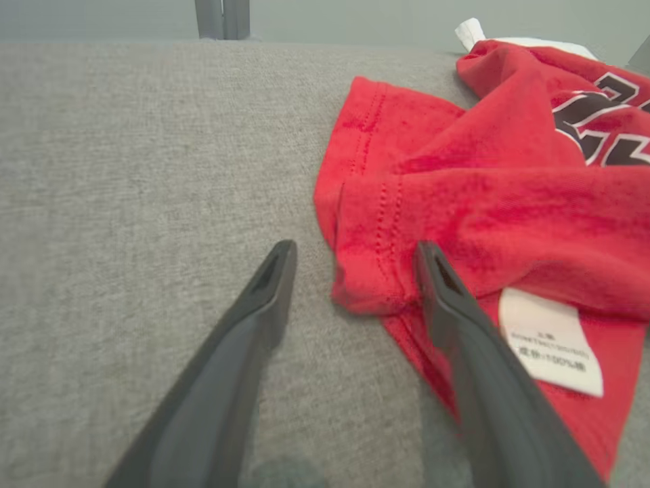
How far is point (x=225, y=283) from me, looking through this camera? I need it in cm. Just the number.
9.8
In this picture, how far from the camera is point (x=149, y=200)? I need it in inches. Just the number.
4.4
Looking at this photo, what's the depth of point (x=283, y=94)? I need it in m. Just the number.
0.171
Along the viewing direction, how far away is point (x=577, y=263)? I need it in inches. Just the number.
3.8
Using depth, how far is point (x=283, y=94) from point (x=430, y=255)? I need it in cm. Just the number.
12.3
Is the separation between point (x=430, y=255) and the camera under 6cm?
no
